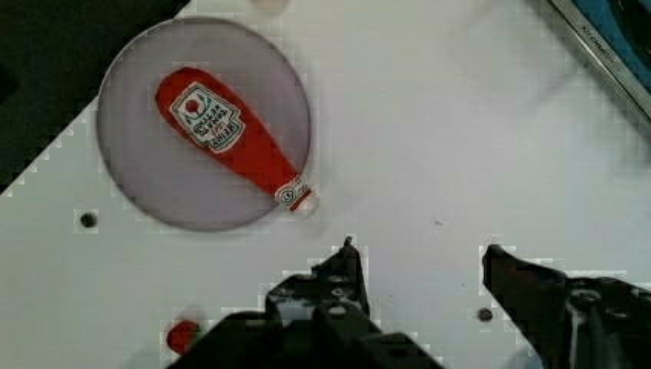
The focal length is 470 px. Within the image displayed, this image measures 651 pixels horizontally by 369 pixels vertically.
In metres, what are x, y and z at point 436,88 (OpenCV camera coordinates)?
(0.122, -0.108, 0.552)

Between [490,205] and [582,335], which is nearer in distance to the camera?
[582,335]

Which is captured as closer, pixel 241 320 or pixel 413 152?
pixel 241 320

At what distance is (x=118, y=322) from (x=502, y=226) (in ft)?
1.497

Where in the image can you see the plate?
[134,165]

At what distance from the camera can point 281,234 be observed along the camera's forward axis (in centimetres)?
54.4

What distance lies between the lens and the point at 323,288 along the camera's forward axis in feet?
0.417

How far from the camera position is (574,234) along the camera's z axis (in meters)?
0.550

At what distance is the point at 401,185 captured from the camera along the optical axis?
549 millimetres

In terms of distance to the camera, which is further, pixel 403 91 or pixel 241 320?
pixel 403 91

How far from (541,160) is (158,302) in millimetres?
471

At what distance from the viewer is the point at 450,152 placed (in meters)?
0.556

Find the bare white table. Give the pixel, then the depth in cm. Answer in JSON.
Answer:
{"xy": [461, 139], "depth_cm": 55.6}

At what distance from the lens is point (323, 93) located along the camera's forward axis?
550 mm

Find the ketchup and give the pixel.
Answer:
(234, 139)

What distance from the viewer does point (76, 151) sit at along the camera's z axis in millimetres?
540

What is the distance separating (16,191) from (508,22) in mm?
597

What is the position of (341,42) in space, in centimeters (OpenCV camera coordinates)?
(1.1, -16.2, 55.1)

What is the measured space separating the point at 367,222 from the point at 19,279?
40.3 cm

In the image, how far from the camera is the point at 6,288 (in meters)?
0.538
